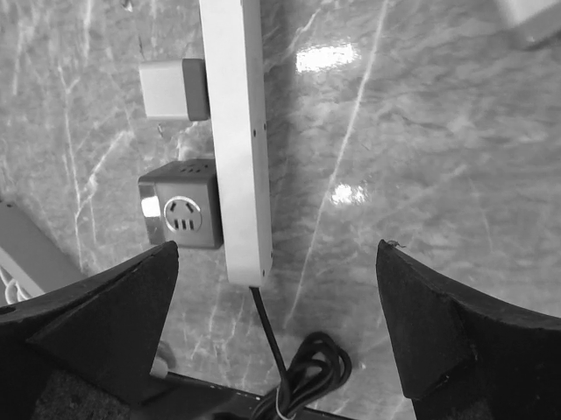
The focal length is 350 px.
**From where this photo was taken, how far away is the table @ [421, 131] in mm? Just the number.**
237

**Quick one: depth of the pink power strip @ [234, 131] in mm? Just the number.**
235

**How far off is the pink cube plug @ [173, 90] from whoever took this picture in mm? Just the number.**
232

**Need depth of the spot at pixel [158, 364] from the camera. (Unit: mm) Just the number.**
448

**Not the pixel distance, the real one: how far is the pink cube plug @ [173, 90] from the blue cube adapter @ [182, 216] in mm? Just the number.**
91

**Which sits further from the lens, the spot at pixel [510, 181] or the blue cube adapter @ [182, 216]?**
blue cube adapter @ [182, 216]

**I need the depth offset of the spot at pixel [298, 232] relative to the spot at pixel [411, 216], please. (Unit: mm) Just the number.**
42

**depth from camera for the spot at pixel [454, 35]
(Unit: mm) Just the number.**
211

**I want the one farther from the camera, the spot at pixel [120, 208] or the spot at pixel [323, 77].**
spot at pixel [120, 208]

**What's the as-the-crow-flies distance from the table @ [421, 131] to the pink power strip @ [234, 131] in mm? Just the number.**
128

